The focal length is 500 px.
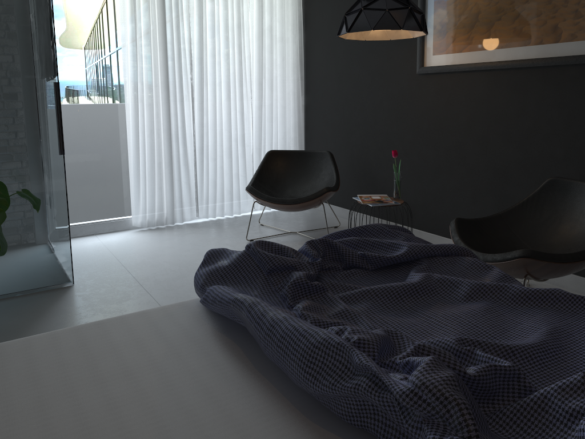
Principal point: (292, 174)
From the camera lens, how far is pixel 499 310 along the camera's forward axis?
1.49 m

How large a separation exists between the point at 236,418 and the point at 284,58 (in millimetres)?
4274

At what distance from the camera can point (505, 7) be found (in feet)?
10.6

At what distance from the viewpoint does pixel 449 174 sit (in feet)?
12.3

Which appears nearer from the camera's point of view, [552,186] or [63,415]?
[63,415]

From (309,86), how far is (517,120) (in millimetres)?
2393

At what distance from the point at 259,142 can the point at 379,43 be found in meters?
1.53

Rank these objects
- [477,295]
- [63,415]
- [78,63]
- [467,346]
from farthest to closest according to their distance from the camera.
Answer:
1. [78,63]
2. [477,295]
3. [467,346]
4. [63,415]

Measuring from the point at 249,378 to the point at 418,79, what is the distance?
310 cm

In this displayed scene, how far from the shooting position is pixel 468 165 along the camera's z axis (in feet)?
11.8

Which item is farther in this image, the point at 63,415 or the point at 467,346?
the point at 467,346

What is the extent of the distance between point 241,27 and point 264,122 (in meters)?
0.93

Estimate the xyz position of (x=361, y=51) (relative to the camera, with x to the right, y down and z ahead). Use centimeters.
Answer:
(61, -109, 447)

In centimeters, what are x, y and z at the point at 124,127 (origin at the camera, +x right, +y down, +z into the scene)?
(-149, -42, 448)

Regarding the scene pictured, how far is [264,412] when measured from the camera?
1.17m

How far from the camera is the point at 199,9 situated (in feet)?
14.9

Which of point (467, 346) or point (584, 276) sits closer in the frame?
point (467, 346)

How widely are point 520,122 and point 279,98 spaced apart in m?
2.55

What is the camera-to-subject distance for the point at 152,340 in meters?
1.53

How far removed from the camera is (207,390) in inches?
49.9

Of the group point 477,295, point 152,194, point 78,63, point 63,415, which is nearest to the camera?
point 63,415

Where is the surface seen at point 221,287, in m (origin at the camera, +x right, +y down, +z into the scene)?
(-0.22, 0.35, 1.58)

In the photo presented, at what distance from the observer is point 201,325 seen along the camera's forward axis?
163 centimetres
